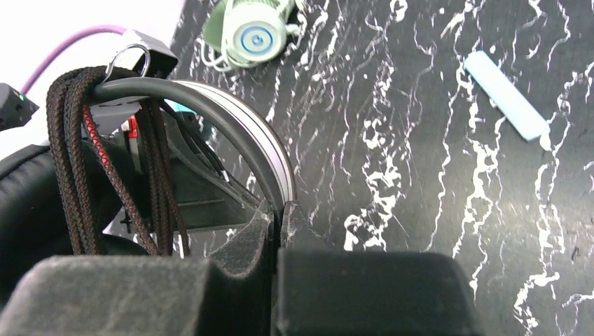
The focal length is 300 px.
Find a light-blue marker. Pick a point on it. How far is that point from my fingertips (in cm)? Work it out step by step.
Where the fingertips would meet: at (281, 207), depth ~ 14.9 cm
Light-blue marker: at (531, 125), depth ~ 30.8 cm
Ahead = object depth - fingertip depth = 30.8 - 14.9 = 15.9 cm
Right of the fingertips ~ 24.7 cm
Down from the fingertips ~ -6.4 cm
Total distance = sqrt(ahead**2 + right**2 + down**2) = sqrt(15.9**2 + 24.7**2 + (-6.4)**2) = 30.1 cm
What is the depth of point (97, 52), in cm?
64.9
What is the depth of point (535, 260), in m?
0.289
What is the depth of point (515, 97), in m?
0.320
